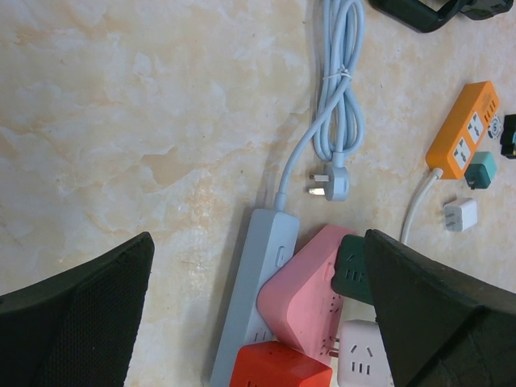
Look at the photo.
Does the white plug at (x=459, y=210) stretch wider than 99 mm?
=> Nope
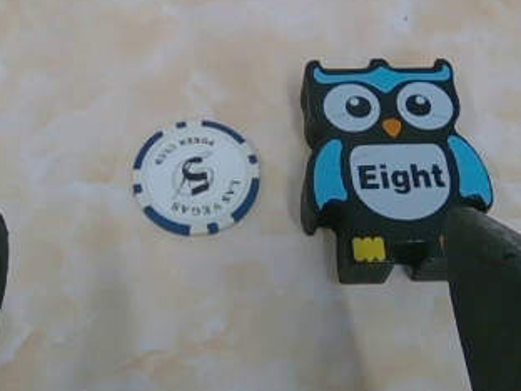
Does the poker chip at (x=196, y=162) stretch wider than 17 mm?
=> Yep
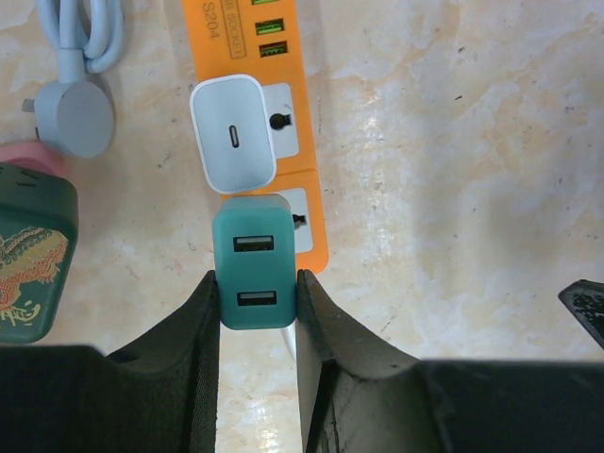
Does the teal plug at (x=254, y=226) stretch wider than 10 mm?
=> Yep
